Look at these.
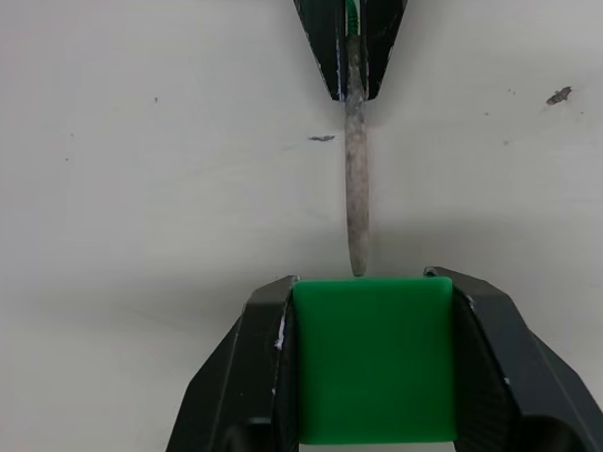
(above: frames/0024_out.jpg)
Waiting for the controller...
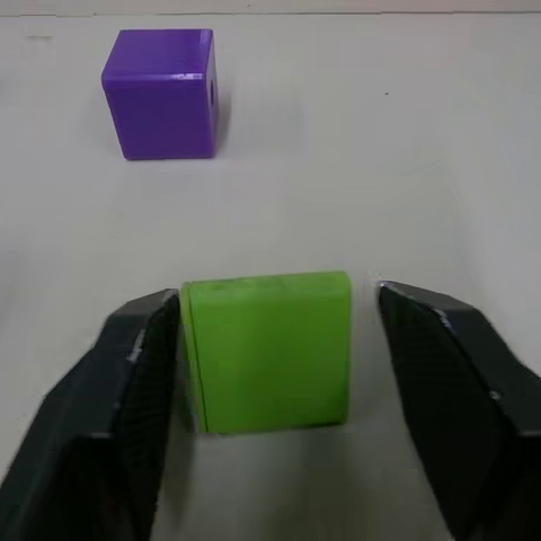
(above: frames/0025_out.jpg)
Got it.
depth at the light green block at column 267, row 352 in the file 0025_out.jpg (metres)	0.08
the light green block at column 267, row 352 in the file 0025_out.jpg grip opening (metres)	0.03
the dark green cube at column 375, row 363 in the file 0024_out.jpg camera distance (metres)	0.08
